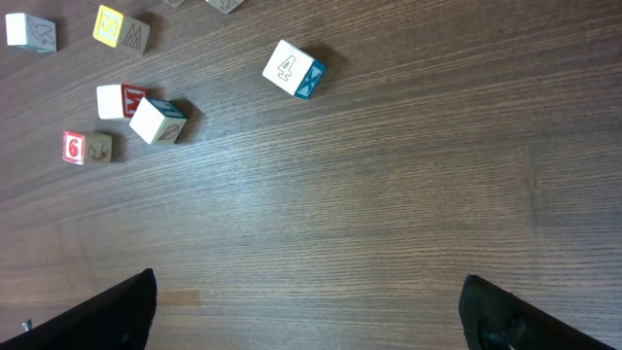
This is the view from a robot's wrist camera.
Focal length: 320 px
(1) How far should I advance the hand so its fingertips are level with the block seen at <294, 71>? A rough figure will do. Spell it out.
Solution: One hundred sixty-five millimetres.
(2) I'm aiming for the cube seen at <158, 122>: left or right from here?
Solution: Left.
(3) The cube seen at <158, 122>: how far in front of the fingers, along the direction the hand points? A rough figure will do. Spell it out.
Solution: One hundred ninety-one millimetres.
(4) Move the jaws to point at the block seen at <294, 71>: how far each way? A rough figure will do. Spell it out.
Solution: Left by ten millimetres and up by forty-four millimetres.
